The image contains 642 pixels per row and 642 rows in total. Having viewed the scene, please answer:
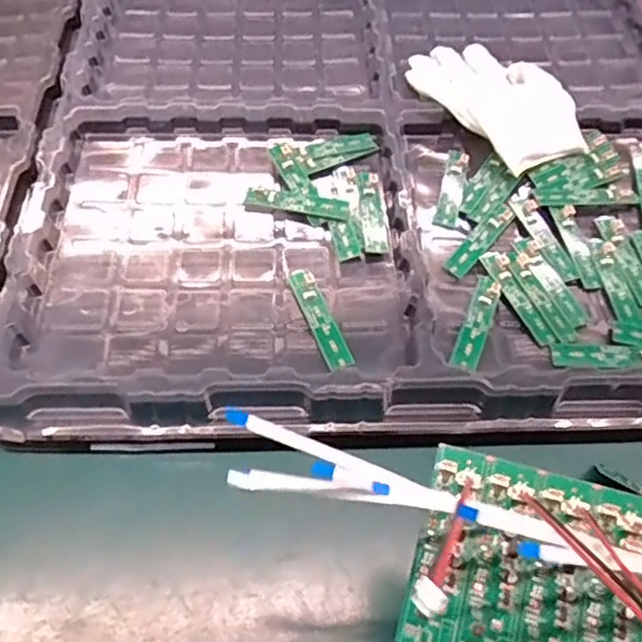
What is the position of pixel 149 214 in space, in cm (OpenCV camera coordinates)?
(-13.4, -8.3, 49.0)

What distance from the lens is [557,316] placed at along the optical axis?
0.44 m

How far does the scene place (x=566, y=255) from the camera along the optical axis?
1.554 feet

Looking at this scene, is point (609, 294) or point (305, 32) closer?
point (609, 294)

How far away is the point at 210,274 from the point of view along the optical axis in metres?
0.46

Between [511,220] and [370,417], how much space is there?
20.5 centimetres

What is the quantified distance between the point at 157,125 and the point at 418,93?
9.06 inches

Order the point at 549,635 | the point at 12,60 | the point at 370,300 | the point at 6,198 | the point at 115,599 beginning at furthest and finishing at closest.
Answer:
the point at 12,60
the point at 6,198
the point at 370,300
the point at 115,599
the point at 549,635

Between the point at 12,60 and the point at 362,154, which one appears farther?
the point at 12,60

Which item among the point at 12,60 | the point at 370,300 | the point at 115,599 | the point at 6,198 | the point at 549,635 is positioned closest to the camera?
the point at 549,635

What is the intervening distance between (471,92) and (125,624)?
49.5 cm

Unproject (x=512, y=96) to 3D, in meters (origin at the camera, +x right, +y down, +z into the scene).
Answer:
(0.173, -0.203, 0.568)

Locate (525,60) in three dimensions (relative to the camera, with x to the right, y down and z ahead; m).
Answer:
(0.195, -0.248, 0.600)

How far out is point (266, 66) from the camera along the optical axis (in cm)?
59.3

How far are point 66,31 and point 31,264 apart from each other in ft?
1.01

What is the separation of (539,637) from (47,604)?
271 millimetres

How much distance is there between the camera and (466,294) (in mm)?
452

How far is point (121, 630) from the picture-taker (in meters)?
0.35

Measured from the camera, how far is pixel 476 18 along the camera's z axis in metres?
0.65

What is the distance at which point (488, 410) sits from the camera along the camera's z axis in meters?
0.40

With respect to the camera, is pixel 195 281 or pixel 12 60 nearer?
pixel 195 281

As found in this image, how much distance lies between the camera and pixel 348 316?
17.33 inches

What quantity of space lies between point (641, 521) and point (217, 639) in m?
0.23
